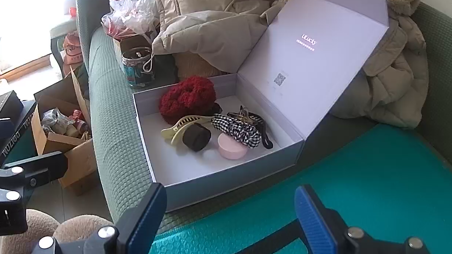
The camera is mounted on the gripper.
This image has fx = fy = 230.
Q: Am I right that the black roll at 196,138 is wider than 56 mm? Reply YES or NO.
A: NO.
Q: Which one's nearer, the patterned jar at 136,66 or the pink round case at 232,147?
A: pink round case
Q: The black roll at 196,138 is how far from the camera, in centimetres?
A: 36.7
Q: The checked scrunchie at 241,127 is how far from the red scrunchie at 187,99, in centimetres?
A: 10.9
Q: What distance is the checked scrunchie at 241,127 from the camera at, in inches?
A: 14.4
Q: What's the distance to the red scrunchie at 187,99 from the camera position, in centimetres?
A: 39.5
